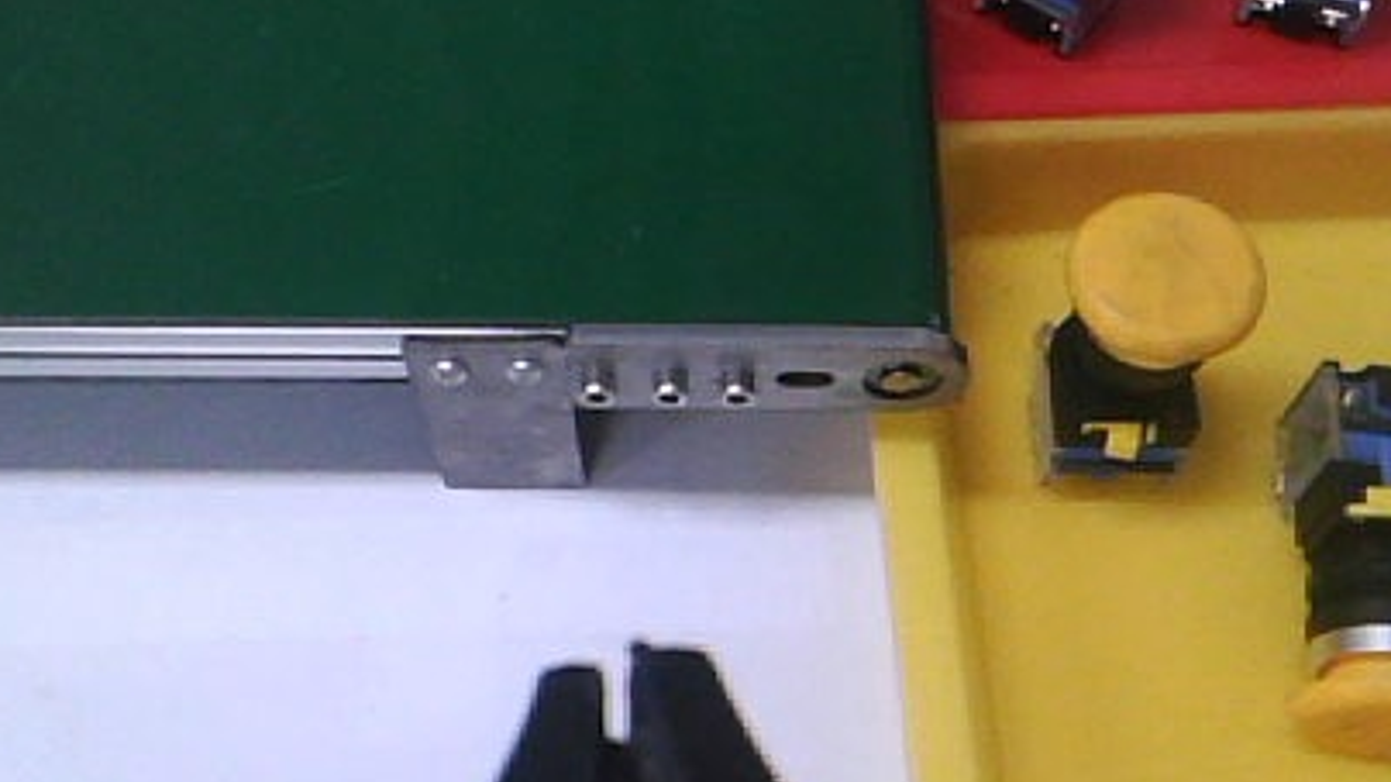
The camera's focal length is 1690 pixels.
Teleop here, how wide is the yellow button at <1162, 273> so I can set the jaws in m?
approx. 0.037 m
